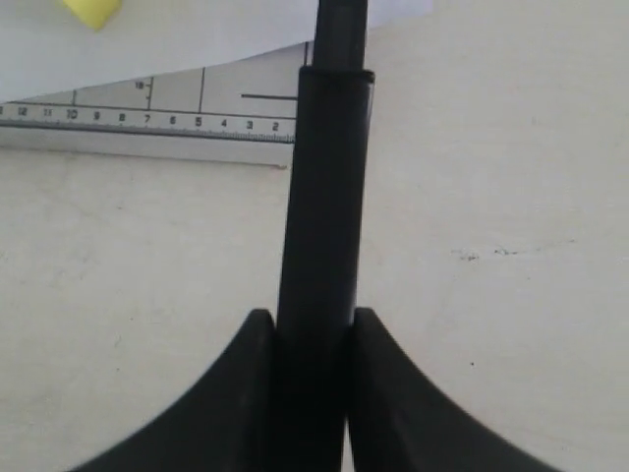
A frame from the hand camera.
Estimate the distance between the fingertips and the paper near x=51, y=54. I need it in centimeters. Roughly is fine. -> Approximately 16 cm
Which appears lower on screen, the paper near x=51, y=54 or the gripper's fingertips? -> The gripper's fingertips
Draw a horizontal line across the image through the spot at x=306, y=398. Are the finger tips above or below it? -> Above
